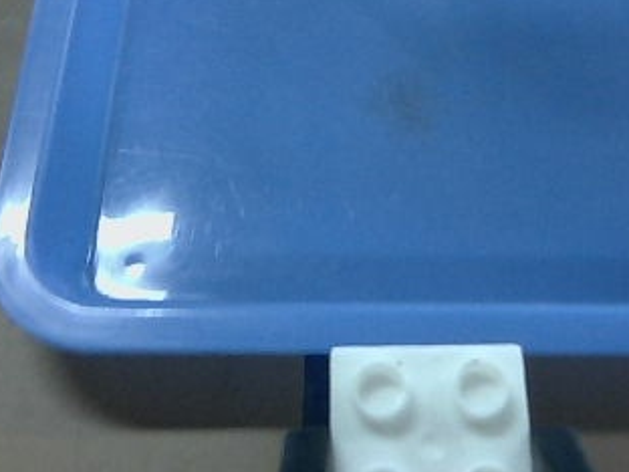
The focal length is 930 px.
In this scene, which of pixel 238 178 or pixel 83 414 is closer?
pixel 83 414

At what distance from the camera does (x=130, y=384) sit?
0.299 metres

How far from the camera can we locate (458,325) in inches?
10.75

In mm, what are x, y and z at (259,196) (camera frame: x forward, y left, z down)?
(325, 19, -14)

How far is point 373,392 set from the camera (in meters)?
0.152

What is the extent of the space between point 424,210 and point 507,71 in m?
0.067

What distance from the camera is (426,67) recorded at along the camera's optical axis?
0.345 metres

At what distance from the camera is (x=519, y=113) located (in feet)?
1.100

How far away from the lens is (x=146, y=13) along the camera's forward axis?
360mm

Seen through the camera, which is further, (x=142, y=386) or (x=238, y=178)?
(x=238, y=178)

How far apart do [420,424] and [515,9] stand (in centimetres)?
24.5

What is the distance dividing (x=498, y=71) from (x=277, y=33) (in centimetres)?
8.6

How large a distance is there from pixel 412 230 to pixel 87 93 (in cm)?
12.6

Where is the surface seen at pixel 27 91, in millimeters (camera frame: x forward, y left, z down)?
(312, 95, -48)

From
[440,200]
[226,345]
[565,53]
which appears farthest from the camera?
[565,53]

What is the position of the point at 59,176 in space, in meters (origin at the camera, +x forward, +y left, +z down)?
(0.312, 0.084, -0.020)

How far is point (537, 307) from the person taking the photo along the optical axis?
27.4cm

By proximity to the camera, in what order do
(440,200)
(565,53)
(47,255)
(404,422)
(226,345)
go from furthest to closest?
(565,53), (440,200), (47,255), (226,345), (404,422)

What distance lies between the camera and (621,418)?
0.289 m

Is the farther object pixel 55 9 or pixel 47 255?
pixel 55 9

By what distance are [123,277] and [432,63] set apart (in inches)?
5.36

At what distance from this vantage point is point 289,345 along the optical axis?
27.2 centimetres

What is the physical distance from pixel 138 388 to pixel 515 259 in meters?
0.128
